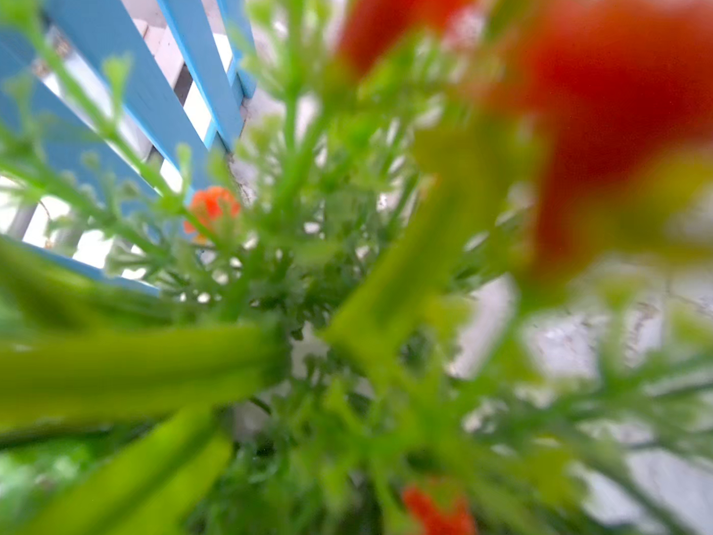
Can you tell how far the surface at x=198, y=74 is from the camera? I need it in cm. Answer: about 14.8 cm
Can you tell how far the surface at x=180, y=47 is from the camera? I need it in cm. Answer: about 13.3 cm
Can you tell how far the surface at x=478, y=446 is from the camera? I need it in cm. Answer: about 5.4 cm
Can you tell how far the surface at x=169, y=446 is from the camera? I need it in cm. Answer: about 4.3 cm
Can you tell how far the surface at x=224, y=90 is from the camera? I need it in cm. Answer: about 17.9 cm
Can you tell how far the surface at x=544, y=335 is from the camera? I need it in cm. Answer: about 20.8 cm
